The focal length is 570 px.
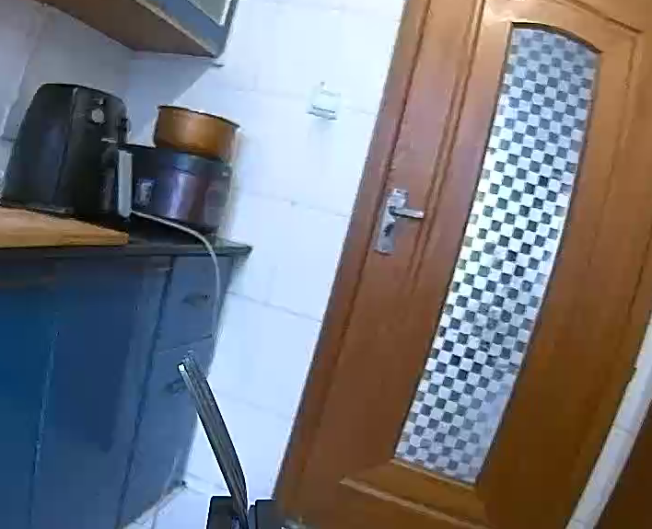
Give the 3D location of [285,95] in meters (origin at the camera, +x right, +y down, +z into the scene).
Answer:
(-0.103, -0.487, 1.581)

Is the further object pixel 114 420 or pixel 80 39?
pixel 80 39

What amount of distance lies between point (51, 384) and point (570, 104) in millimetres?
1430

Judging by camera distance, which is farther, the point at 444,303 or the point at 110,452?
the point at 444,303

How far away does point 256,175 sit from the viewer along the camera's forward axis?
160.1cm

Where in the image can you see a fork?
(214, 422)

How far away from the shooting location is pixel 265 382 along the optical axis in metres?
1.61

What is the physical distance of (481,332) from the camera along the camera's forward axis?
1.49 metres

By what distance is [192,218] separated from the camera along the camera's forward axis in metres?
1.41

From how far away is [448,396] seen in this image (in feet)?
4.96

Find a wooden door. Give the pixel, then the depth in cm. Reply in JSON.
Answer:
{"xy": [500, 280], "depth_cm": 148.0}

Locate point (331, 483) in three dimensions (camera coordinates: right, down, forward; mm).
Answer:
(26, 631, 1569)

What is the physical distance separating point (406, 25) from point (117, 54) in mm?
844

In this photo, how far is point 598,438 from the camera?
1.40m

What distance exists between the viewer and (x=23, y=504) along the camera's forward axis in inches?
33.55

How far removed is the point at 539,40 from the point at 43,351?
56.97 inches

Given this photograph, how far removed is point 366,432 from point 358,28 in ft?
3.76

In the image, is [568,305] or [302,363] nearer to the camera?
[568,305]

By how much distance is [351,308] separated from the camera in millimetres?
1550
